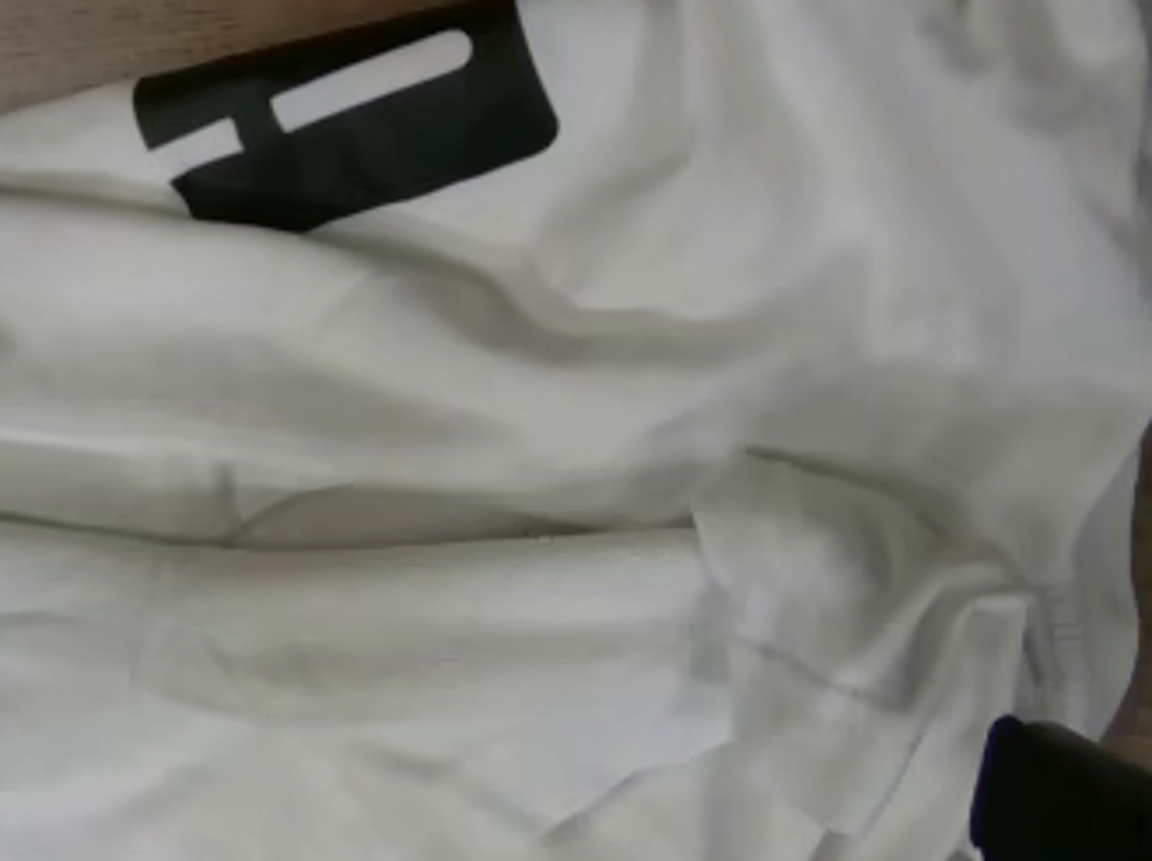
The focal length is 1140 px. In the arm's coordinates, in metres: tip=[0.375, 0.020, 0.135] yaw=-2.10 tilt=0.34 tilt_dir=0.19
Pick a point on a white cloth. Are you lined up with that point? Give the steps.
White cloth: pixel (432, 579)
Spot straight below the gripper: (608, 427)
Error right in the image ≈ -0.033 m
Error up in the image ≈ -0.032 m
Image right, in the arm's axes = (cos(yaw), sin(yaw)) = (cos(-2.10), sin(-2.10)) = (-0.505, -0.863)
Image up, in the arm's axes = (-sin(yaw), cos(yaw)) = (0.863, -0.505)
Move = error right · image right + error up · image up = -0.033 · (-0.505, -0.863) + (-0.032) · (0.863, -0.505) = (-0.011, 0.045) m
Goal = tip + move = (0.375, 0.020) + (-0.011, 0.045) = (0.364, 0.065) m
Length of the move = √((-0.011)² + 0.045²) = 0.046 m
Lined up (within 0.02 m)? 0.046 ≥ 0.02, so no
